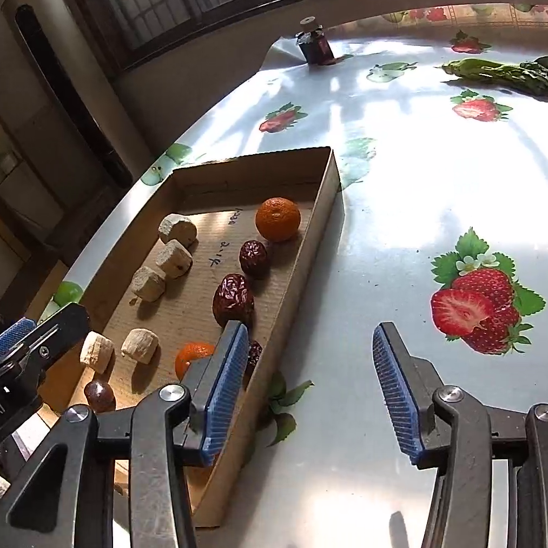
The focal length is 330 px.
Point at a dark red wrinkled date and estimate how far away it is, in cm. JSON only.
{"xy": [233, 297], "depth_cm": 21.1}
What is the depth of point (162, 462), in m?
0.052
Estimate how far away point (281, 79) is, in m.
0.585
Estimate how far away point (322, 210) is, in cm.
25.0
